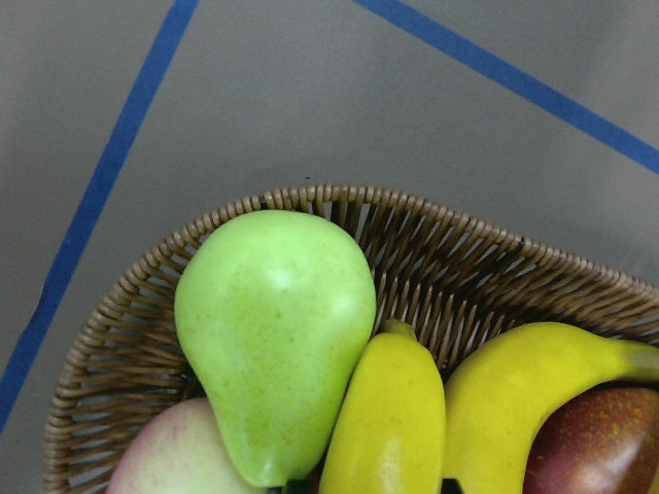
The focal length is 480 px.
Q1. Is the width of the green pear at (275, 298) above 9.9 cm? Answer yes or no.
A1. No

